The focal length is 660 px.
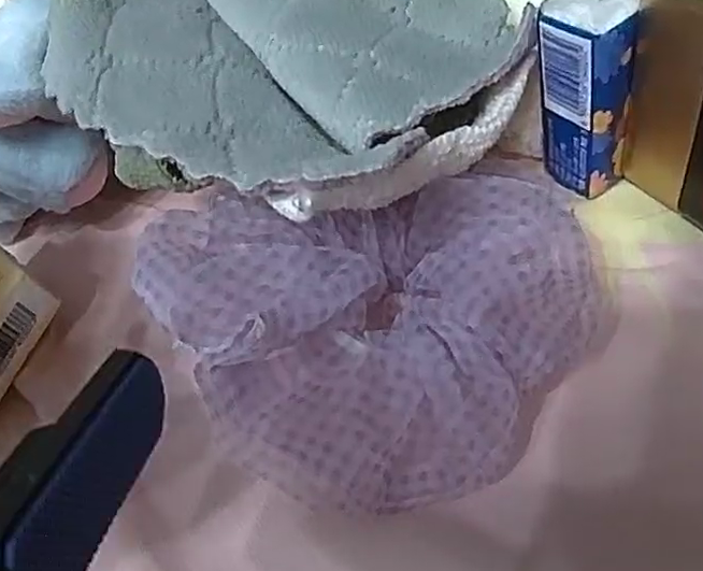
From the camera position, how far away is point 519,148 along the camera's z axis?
222 millimetres

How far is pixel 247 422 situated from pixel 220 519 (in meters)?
0.040

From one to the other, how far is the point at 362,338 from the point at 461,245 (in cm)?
3.6

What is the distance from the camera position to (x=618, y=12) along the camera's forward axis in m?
0.158

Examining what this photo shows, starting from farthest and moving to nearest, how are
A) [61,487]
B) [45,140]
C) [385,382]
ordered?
[45,140] → [385,382] → [61,487]

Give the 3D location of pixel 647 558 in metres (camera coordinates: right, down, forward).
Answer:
(0.072, 0.074, 0.148)

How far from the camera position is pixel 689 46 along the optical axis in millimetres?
148

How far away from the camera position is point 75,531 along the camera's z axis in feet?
0.276

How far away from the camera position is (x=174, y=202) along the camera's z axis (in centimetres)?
25.0

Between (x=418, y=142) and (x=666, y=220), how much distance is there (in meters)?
0.098

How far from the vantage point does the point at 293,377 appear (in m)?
0.160

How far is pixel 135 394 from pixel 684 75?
0.155 metres

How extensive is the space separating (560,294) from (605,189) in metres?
0.068

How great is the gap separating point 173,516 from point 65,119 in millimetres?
134

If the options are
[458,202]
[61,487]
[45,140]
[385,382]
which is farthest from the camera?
[45,140]

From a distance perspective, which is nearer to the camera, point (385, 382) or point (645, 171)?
point (385, 382)

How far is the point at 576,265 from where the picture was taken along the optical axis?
0.168 m

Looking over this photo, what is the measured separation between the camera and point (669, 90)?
16.5cm

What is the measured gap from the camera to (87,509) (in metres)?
0.088

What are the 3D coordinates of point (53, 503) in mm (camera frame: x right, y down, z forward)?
(-40, 30, 79)

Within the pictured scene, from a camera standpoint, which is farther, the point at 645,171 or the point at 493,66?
the point at 645,171

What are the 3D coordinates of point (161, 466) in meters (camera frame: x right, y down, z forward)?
(-0.058, 0.056, 0.190)
